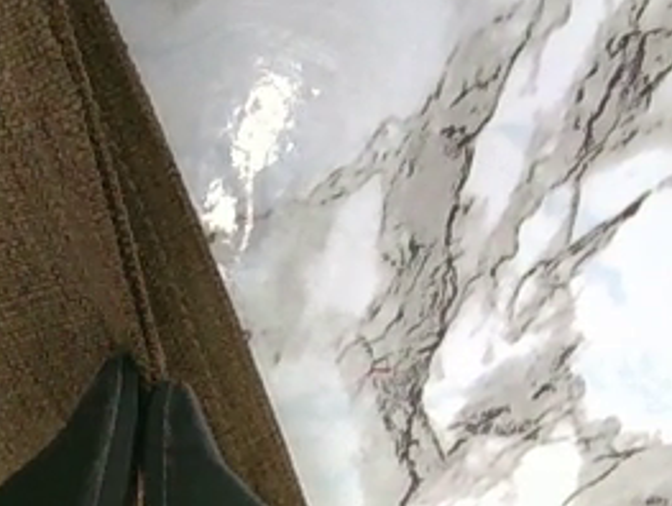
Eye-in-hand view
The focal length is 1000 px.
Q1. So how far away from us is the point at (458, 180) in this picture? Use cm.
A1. 17.5 cm

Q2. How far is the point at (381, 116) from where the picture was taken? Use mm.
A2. 166 mm

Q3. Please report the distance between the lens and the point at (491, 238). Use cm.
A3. 18.0 cm

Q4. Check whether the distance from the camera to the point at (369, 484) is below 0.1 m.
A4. no

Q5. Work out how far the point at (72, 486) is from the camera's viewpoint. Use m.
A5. 0.096 m

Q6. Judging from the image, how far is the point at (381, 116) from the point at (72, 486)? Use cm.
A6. 9.0 cm

